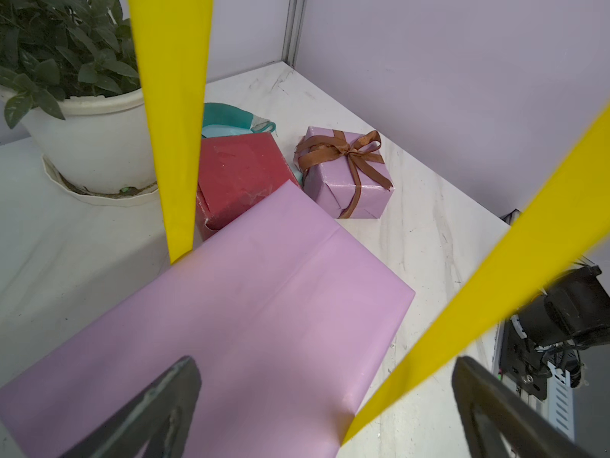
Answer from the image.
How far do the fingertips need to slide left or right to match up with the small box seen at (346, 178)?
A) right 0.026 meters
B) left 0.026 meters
A)
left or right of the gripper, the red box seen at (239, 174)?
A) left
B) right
A)
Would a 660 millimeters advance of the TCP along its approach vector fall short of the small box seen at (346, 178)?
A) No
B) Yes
A)
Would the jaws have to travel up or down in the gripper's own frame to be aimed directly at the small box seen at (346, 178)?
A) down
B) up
A)
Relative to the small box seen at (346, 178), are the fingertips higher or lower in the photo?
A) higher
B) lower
B)
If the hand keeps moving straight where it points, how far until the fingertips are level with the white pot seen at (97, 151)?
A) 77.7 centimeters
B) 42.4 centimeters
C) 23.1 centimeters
C)
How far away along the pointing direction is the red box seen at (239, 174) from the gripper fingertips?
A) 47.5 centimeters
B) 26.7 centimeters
B)
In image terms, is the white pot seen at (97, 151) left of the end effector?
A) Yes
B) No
A)
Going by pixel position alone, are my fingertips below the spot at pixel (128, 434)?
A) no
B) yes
A)
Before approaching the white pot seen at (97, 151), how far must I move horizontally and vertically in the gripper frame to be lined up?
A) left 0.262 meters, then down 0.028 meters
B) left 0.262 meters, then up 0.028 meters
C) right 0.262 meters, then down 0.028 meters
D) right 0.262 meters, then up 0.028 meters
B)
